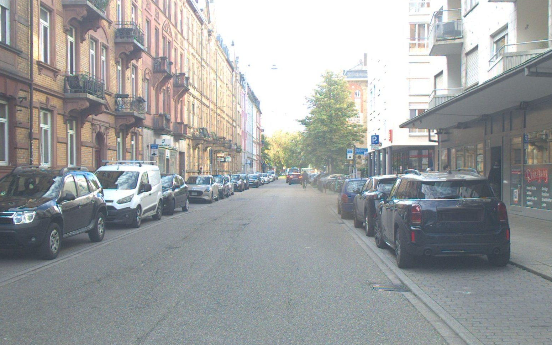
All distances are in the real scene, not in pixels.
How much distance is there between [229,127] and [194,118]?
26.9 metres

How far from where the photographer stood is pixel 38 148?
2055 centimetres

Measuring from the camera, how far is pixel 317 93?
2550 inches

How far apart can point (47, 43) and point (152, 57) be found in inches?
583

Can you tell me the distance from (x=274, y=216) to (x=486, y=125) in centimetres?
861

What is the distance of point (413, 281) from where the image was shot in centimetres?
857

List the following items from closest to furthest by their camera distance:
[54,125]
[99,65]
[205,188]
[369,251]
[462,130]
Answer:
[369,251] < [54,125] < [462,130] < [99,65] < [205,188]

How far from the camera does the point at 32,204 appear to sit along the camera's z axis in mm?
10168

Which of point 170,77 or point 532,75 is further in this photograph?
point 170,77

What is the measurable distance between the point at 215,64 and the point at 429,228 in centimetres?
5903

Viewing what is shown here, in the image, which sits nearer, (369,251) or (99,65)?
(369,251)

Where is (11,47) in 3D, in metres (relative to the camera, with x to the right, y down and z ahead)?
(-8.59, -3.89, 18.48)

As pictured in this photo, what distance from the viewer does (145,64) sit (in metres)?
35.1

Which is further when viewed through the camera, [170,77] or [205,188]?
[170,77]

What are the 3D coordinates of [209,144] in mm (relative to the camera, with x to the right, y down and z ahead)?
(-6605, -2596, 56719)

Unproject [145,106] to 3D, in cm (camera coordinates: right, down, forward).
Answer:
(-719, -348, 3149)

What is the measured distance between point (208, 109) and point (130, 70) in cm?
2861

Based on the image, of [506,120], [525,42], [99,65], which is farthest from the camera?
[99,65]

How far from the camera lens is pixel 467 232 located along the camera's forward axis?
9.02m

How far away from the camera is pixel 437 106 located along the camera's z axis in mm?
20609

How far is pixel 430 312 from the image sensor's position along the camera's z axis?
260 inches

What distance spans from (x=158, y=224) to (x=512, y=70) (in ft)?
34.2

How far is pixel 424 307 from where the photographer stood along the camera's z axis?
689 cm
